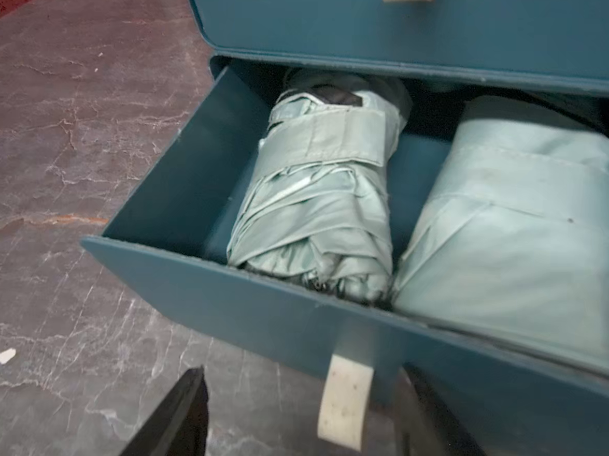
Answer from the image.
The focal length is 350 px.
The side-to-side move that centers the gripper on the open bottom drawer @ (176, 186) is 6 cm to the left.
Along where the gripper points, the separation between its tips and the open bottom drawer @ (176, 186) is 8 cm.
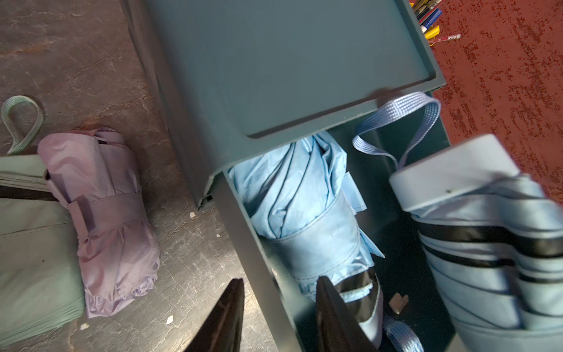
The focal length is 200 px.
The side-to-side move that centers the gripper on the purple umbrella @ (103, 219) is 16 cm to the left.
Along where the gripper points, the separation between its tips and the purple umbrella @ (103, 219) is 8 cm.
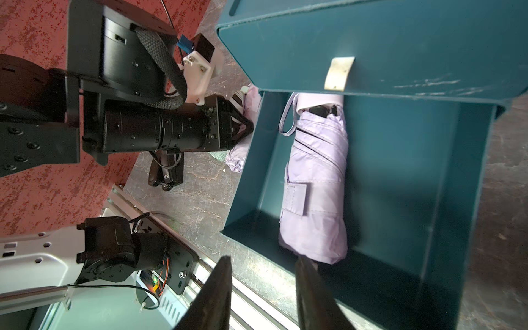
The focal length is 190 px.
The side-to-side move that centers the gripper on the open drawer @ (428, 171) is 16 cm to the right.
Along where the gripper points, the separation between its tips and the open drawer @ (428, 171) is 9 cm.
